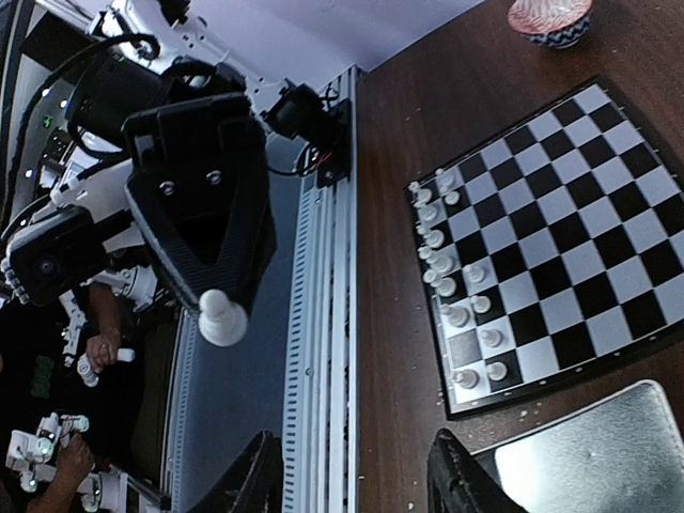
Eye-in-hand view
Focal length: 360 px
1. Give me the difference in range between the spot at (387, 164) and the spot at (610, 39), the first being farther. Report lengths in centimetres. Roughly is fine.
It's 20 cm farther away.
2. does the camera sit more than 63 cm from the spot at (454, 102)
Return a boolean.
false
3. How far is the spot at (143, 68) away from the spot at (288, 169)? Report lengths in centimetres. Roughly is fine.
Best guess: 52 cm.
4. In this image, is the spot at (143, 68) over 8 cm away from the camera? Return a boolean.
true
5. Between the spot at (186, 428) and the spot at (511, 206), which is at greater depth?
The spot at (186, 428), it's more distant.
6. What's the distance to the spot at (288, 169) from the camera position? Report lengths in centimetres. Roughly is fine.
Maybe 71 cm.
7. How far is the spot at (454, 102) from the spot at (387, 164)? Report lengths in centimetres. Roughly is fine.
Estimated: 13 cm.
